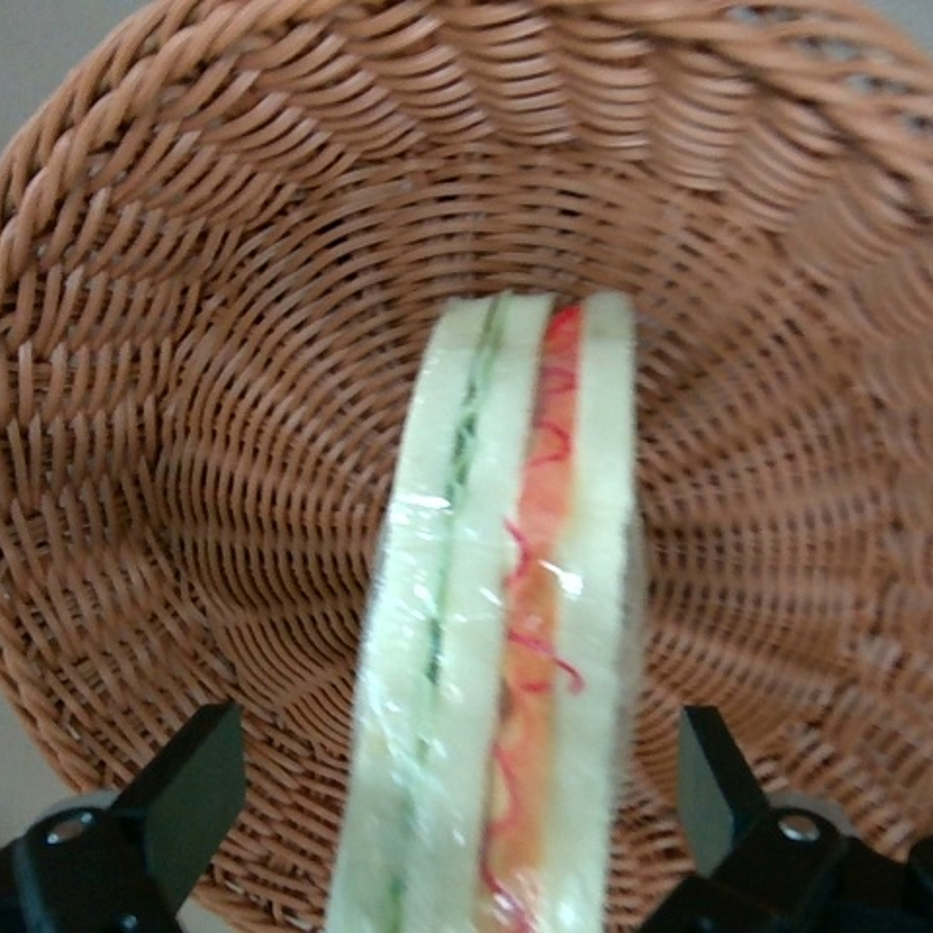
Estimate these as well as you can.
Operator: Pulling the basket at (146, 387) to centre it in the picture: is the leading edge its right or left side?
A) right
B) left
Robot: A)
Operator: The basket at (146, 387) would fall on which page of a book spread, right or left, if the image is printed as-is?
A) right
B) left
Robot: B)
